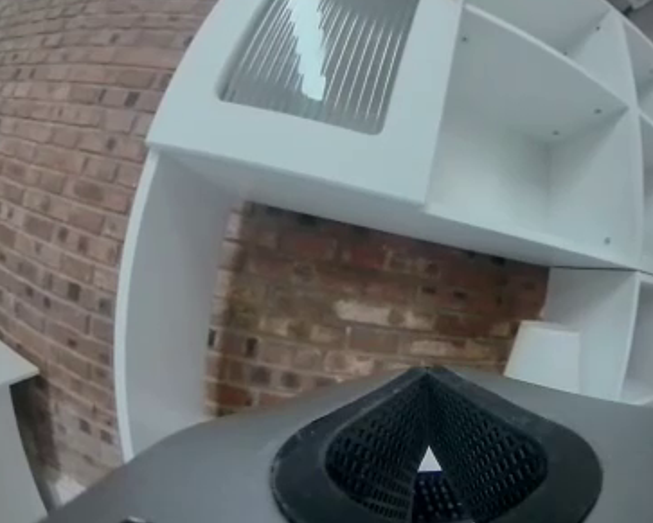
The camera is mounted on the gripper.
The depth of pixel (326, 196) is 0.317 m.
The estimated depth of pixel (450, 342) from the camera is 0.575 m.
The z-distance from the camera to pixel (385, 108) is 0.254 m.
